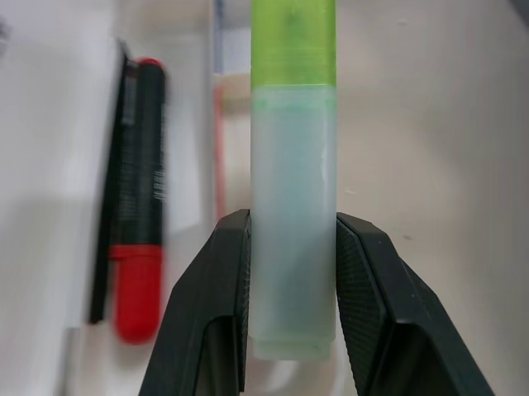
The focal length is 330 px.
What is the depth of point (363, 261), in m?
0.07
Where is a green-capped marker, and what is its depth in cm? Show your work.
Pixel: (293, 30)
Opposite edges: (252, 179), (336, 180)
Size in the image = √((336 - 252)² + (180 - 179)²) = 84 px
Actual size ≈ 2.3 cm
Depth = focal length · actual size / size in the image = 330 · 2.3 / 84 = 9.0 cm
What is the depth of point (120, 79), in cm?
15.0
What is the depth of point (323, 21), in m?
0.09
